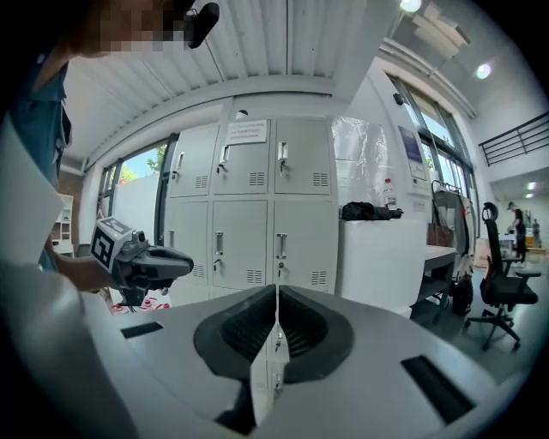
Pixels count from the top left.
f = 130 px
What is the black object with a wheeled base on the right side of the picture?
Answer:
It is an office chair.
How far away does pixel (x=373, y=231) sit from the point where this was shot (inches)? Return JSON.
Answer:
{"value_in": 19.8}
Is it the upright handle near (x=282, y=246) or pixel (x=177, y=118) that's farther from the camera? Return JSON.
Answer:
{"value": "pixel (x=177, y=118)"}
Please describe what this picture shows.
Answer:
The picture is a wide-angle view of a bright indoor room with a bank of metal lockers, large windows, an office chair, and a person holding a device at the left.
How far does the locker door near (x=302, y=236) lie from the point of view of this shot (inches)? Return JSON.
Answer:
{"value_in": 22.5}
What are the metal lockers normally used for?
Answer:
Storing personal belongings securely.
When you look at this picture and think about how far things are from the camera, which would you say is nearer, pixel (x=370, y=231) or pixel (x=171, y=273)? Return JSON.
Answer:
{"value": "pixel (x=171, y=273)"}
